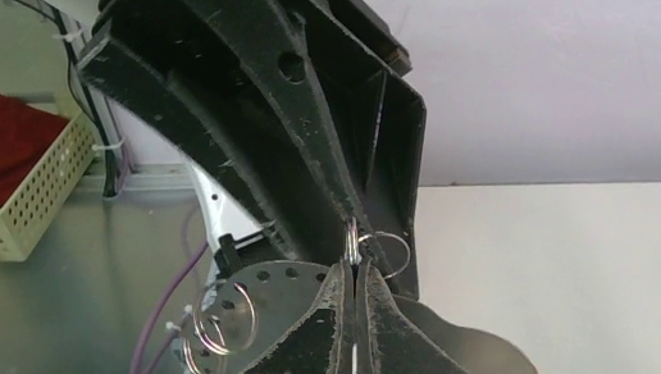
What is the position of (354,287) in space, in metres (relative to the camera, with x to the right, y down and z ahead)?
(0.005, 0.023, 0.124)

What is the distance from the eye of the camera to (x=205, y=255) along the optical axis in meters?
0.687

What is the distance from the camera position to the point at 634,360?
53.6 centimetres

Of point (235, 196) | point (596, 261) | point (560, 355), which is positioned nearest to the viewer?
point (235, 196)

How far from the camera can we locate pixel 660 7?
2.203ft

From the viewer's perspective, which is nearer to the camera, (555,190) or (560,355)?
(560,355)

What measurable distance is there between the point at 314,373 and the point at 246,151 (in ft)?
0.369

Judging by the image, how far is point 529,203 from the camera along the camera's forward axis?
0.734 meters

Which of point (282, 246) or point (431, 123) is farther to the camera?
point (431, 123)

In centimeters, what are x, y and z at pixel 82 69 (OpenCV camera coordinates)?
(-7.5, -3.5, 17.4)

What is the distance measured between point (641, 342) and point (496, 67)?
1.251 ft

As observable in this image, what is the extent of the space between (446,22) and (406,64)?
52.3cm

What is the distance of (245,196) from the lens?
18.5cm

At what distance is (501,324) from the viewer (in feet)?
1.905

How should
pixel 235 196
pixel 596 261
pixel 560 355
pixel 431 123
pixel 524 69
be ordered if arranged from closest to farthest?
pixel 235 196
pixel 560 355
pixel 596 261
pixel 524 69
pixel 431 123

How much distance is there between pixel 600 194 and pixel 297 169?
26.56 inches

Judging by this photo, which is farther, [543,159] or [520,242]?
[543,159]

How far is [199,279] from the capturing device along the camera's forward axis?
65.6 cm

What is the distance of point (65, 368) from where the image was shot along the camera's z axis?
1.861 ft

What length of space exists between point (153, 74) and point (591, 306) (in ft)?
1.859

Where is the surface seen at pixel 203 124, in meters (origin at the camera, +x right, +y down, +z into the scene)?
(-0.040, -0.019, 0.179)

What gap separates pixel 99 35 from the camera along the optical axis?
17.3cm

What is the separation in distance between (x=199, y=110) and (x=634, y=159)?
0.806m
